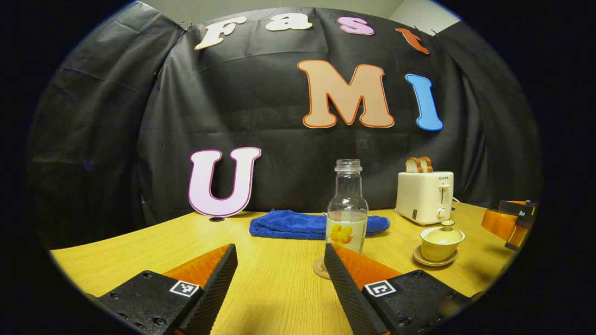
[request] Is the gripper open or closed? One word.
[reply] Open
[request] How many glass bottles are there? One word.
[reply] One
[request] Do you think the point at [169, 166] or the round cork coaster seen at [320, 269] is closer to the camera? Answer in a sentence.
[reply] Looking at the point at [169, 166] and the round cork coaster seen at [320, 269], what sits nearer the lens is the round cork coaster seen at [320, 269].
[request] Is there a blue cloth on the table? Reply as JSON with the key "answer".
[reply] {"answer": "yes"}
